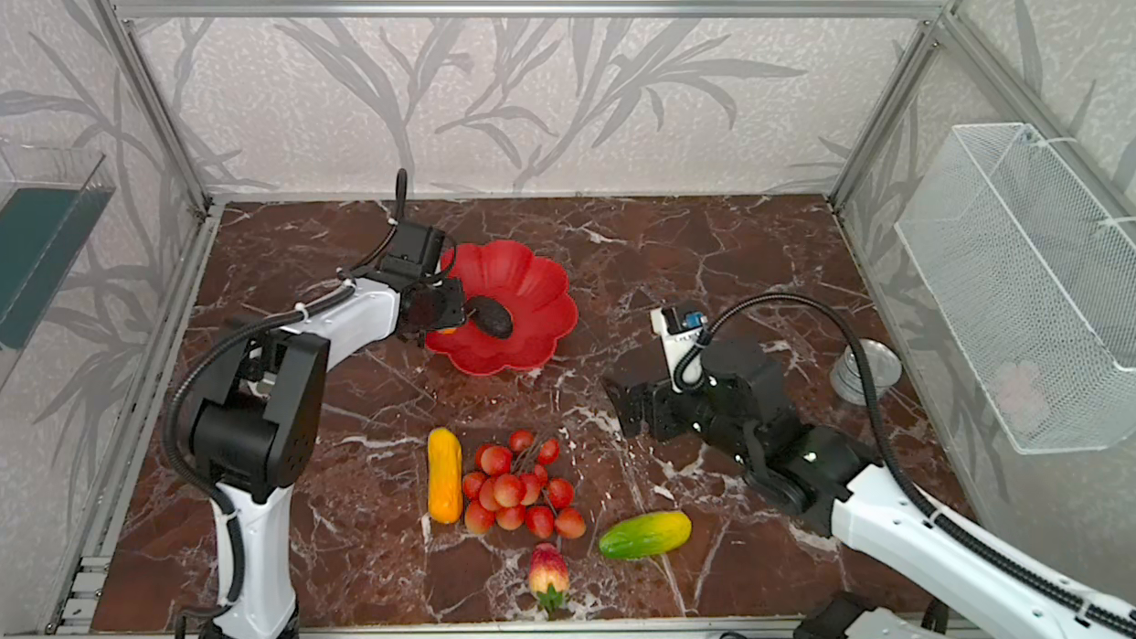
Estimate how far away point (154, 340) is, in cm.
110.1
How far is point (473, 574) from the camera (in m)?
0.833
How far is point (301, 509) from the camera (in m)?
0.884
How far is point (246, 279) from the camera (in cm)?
112.7
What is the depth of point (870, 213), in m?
1.213
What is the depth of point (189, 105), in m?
1.112
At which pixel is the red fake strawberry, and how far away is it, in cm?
(548, 576), 78.3 cm
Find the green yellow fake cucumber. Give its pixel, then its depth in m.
(643, 534), 0.819 m
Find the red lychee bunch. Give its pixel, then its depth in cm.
(512, 488), 81.1 cm
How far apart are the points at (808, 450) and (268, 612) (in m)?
0.515
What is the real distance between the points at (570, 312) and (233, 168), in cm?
66.9
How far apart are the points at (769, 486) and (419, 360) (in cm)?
55.9
